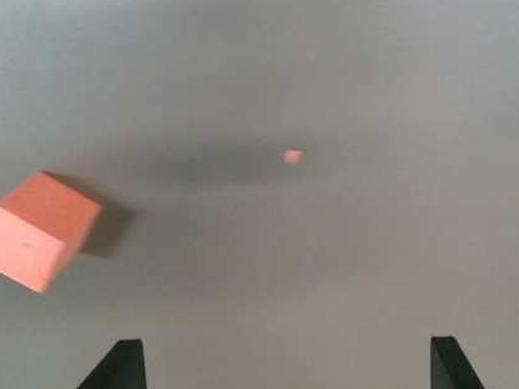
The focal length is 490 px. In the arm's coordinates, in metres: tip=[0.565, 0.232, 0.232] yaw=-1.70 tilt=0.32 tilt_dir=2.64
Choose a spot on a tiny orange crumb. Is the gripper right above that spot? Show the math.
Tiny orange crumb: pixel (293, 156)
Going straight down, the gripper lands at: (339, 120)
Error right in the picture: about -0.037 m
Error up in the picture: about -0.032 m
Picture right, in the arm's axes = (cos(yaw), sin(yaw)) = (cos(-1.70), sin(-1.70)) = (-0.129, -0.992)
Picture up, in the arm's axes = (-sin(yaw), cos(yaw)) = (0.992, -0.129)
Move = error right * picture right + error up * picture up = -0.037 * (-0.129, -0.992) + (-0.032) * (0.992, -0.129) = (-0.027, 0.041) m
Target = tip + move = (0.565, 0.232) + (-0.027, 0.041) = (0.538, 0.273) m
Distance to move = sqrt((-0.027)^2 + 0.041^2) = 0.049 m
Lined up (within 0.02 m)? 0.049 >= 0.02, so no
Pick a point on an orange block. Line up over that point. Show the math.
Orange block: pixel (34, 230)
Going straight down, the gripper lands at: (339, 120)
Error right in the picture: about -0.242 m
Error up in the picture: about -0.080 m
Picture right, in the arm's axes = (cos(yaw), sin(yaw)) = (cos(-1.70), sin(-1.70)) = (-0.129, -0.992)
Picture up, in the arm's axes = (-sin(yaw), cos(yaw)) = (0.992, -0.129)
Move = error right * picture right + error up * picture up = -0.242 * (-0.129, -0.992) + (-0.080) * (0.992, -0.129) = (-0.048, 0.250) m
Target = tip + move = (0.565, 0.232) + (-0.048, 0.250) = (0.517, 0.482) m
Distance to move = sqrt((-0.048)^2 + 0.250^2) = 0.255 m
Already lined up (within 0.02 m)? 0.255 >= 0.02, so no
